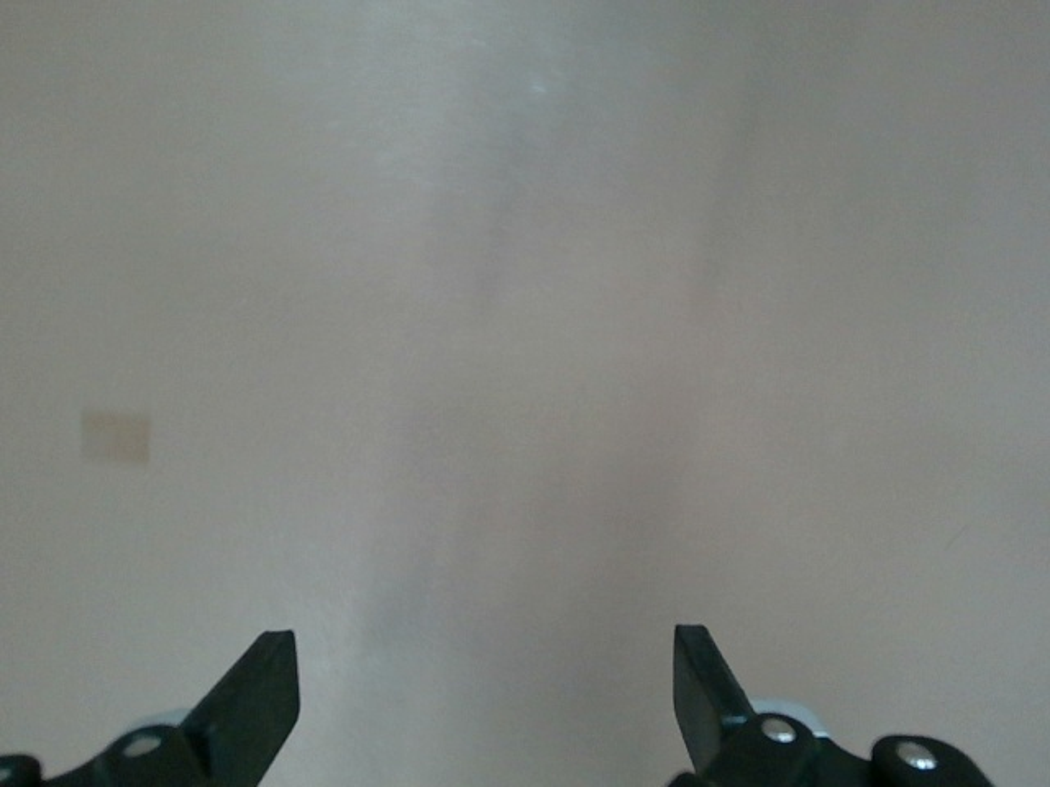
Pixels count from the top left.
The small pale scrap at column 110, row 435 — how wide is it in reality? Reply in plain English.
To fit around the small pale scrap at column 110, row 435, the fingers should spread 2.9 cm.
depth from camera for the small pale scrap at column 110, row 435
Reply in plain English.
The small pale scrap at column 110, row 435 has a depth from the camera of 28.4 cm.
